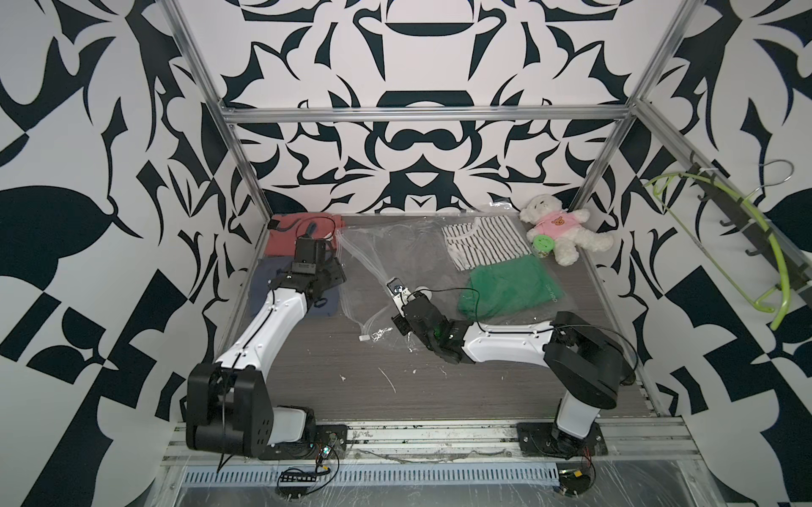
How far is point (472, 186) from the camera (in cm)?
116.4
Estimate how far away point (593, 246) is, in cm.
101.9
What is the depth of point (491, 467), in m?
0.728
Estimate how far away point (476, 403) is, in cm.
81.3
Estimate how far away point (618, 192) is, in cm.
101.5
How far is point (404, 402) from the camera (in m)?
0.820
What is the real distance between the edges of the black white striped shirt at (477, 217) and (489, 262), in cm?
19.5
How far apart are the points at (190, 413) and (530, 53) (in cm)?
102.1
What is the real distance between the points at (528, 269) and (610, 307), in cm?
28.6
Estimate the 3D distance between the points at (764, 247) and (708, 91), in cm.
38.3
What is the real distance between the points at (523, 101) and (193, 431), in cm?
103.8
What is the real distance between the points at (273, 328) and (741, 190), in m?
0.925
